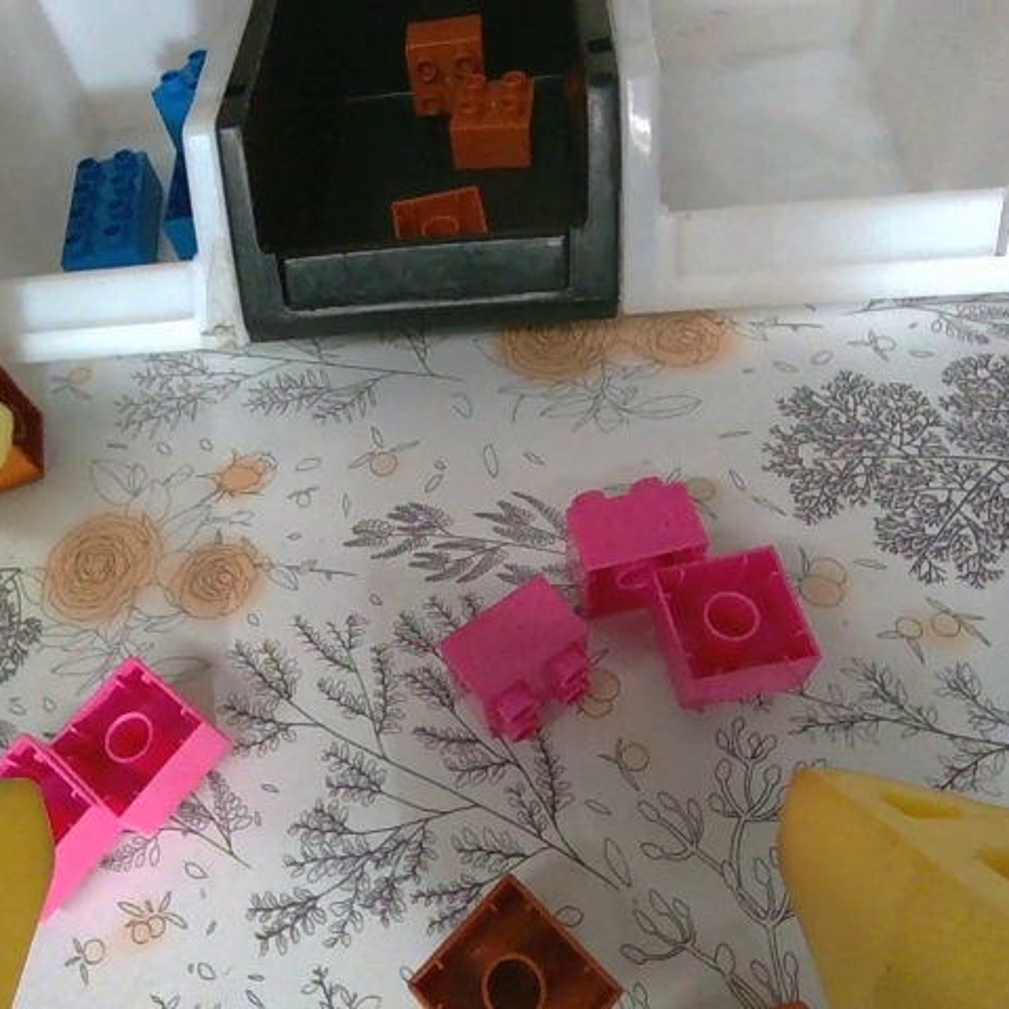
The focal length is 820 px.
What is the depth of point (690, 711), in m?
0.21
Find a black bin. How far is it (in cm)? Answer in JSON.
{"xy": [421, 284], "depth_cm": 26.0}
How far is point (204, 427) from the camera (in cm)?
29.2
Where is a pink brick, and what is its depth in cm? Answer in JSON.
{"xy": [516, 656], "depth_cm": 19.5}
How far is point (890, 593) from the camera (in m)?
0.22
